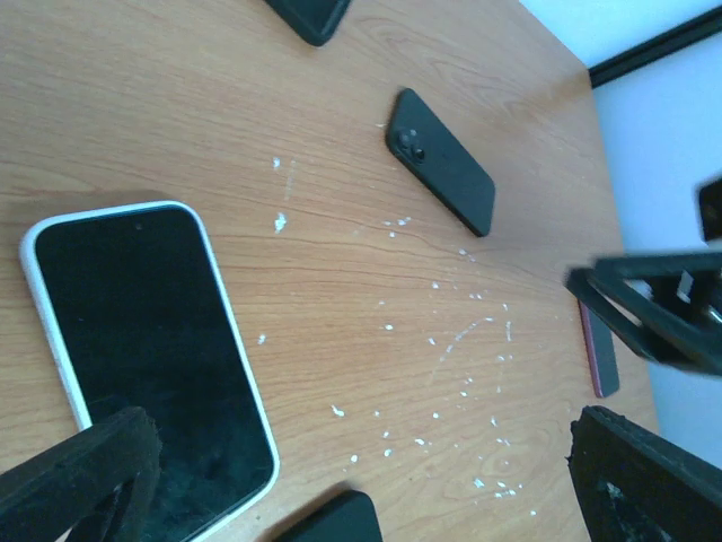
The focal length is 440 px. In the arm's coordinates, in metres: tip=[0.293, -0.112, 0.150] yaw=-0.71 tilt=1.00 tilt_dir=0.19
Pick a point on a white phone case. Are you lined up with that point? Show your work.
White phone case: pixel (31, 268)
Where the gripper would land if it went straight down: (142, 417)
Error right in the picture ≈ -0.052 m
Error up in the picture ≈ 0.056 m
Picture right, in the arm's axes = (cos(yaw), sin(yaw)) = (cos(-0.71), sin(-0.71)) = (0.758, -0.652)
Picture up, in the arm's axes = (-sin(yaw), cos(yaw)) = (0.652, 0.758)
Move = error right * picture right + error up * picture up = -0.052 * (0.758, -0.652) + 0.056 * (0.652, 0.758) = (-0.003, 0.076) m
New position = tip + move = (0.293, -0.112) + (-0.003, 0.076) = (0.290, -0.036) m
Length of the move = sqrt((-0.003)^2 + 0.076^2) = 0.076 m
Lined up (within 0.02 m)? 0.076 >= 0.02, so no
